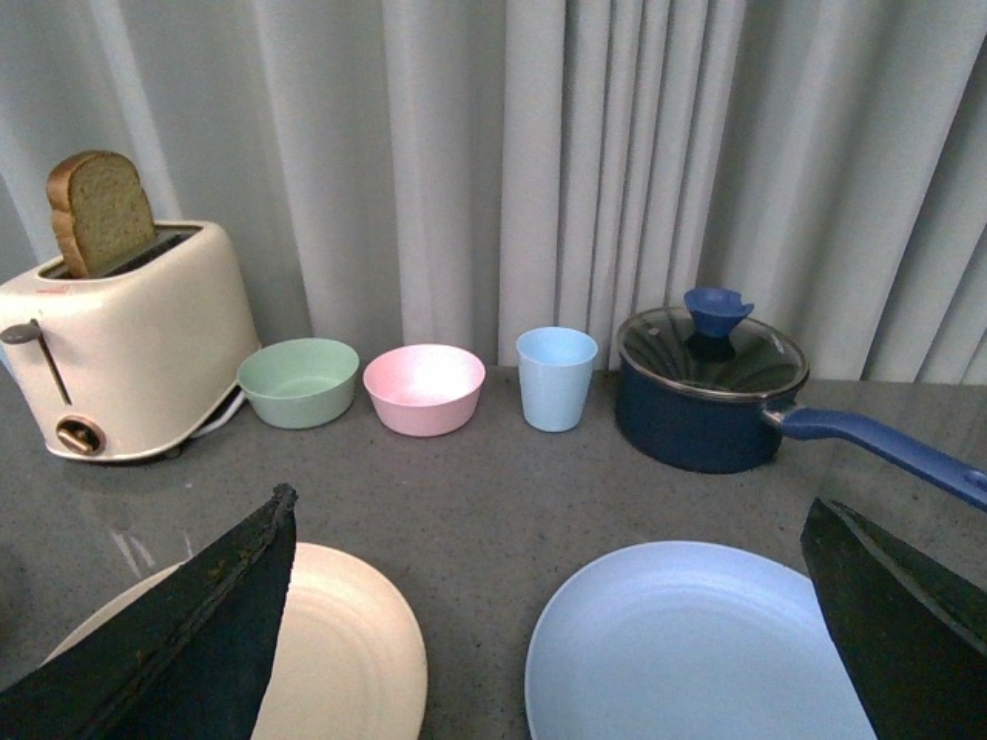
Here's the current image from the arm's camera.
Looking down the gripper's axis, the fingertips are behind the long handle at 799,423 by 0.323 m.
The gripper is lined up with the light blue plate at 683,640 once it moves 0.112 m to the right and 0.270 m down.
To aim the arm at the cream-beige plate at 350,669, jog it 0.093 m to the left and 0.261 m down.
The side offset from the fingertips to the long handle at 799,423 works out to 0.231 m to the right.
